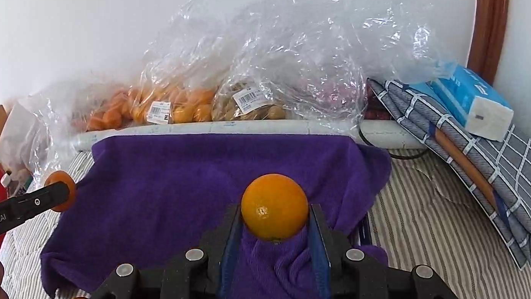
Spin the picture a full turn in its own plane. Which side of the smooth round orange seen at (273, 203) is the blue tissue pack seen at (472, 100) on then, right or left?
=> right
Would sliding the blue tissue pack rightward in the image start closing the horizontal gap to the smooth round orange seen at (273, 203)?
=> no
If the smooth round orange seen at (273, 203) were moved to exactly where the blue tissue pack is, would it look smaller in the photo?
=> yes
Suppose you skip the smooth round orange seen at (273, 203) except when it is nearer the camera than the blue tissue pack. Do you skip the smooth round orange seen at (273, 203)?
=> no
